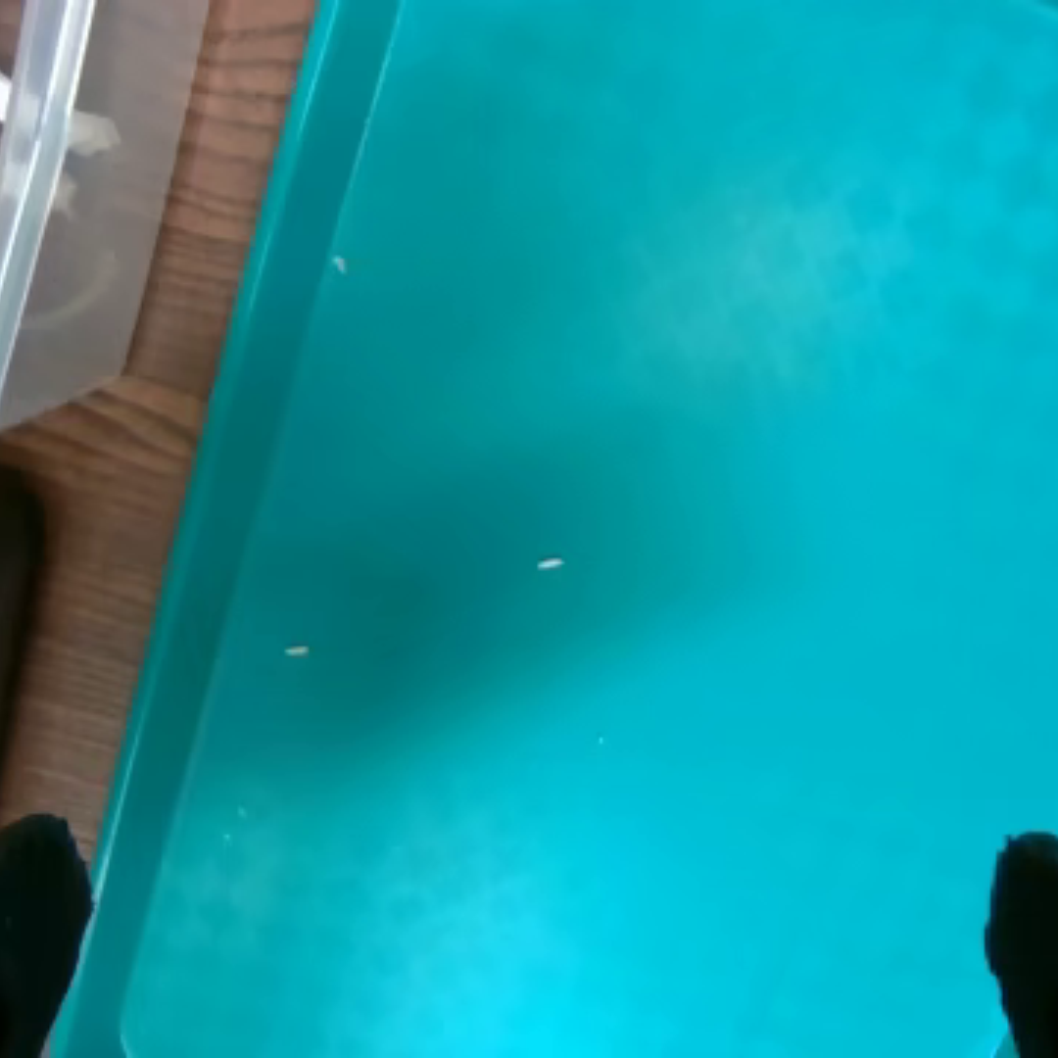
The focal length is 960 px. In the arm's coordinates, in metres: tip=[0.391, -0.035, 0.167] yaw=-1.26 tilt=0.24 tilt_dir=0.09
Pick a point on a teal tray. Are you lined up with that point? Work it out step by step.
Teal tray: pixel (886, 321)
Going straight down, the gripper lands at: (503, 521)
Gap right in the picture: about 0.101 m
Gap up in the picture: about 0.054 m
Picture right, in the arm's axes = (cos(yaw), sin(yaw)) = (cos(-1.26), sin(-1.26)) = (0.306, -0.952)
Picture up, in the arm's axes = (-sin(yaw), cos(yaw)) = (0.952, 0.306)
Move = gap right * picture right + gap up * picture up = 0.101 * (0.306, -0.952) + 0.054 * (0.952, 0.306) = (0.082, -0.080) m
Target = tip + move = (0.391, -0.035) + (0.082, -0.080) = (0.473, -0.115) m
Length of the move = sqrt(0.082^2 + (-0.080)^2) = 0.115 m
Lined up (within 0.02 m)? 0.115 >= 0.02, so no
